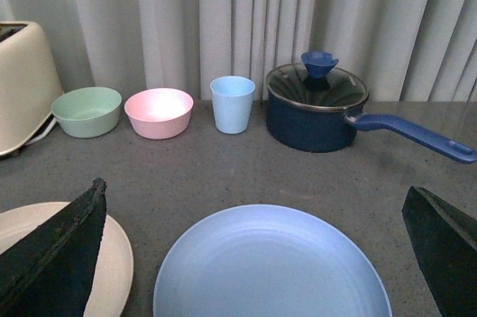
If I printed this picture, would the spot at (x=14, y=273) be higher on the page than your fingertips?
no
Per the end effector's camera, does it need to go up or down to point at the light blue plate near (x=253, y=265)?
down
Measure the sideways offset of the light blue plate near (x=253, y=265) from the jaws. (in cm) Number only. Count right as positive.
+2.5
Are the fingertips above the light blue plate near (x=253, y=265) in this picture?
yes
